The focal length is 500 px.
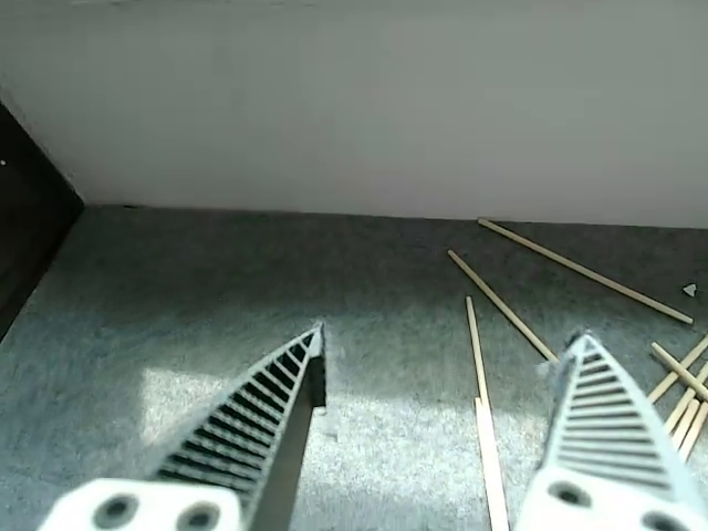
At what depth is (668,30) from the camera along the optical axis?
319mm

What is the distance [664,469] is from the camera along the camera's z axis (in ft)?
0.256

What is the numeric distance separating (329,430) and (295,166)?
0.245 meters

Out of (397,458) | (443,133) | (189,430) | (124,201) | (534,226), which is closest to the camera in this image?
(189,430)

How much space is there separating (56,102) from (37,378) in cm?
25.6

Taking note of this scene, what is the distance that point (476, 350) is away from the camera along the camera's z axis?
0.407 metres

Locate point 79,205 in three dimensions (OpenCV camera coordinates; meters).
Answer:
(-0.321, -0.070, 0.586)

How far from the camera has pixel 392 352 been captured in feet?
1.381

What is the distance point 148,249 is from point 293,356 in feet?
1.511

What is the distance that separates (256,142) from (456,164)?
0.185 metres

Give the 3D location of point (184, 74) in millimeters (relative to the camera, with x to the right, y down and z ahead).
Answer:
(-141, -158, 415)

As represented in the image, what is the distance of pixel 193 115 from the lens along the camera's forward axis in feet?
1.478

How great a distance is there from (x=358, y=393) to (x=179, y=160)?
292 mm

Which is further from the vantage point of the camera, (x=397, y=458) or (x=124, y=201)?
(x=124, y=201)

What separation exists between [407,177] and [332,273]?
11.6cm

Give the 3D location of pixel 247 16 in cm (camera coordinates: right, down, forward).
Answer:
(-7.7, -18.0, 36.2)

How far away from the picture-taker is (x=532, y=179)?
1.452 ft

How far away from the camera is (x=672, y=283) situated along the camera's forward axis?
42.2cm

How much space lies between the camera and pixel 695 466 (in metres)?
0.337

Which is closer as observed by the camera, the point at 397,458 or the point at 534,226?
the point at 397,458

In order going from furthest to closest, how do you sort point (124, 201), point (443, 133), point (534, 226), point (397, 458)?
point (124, 201) > point (534, 226) > point (443, 133) > point (397, 458)

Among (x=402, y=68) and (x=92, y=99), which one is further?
(x=92, y=99)

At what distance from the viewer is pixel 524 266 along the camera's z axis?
45.3cm
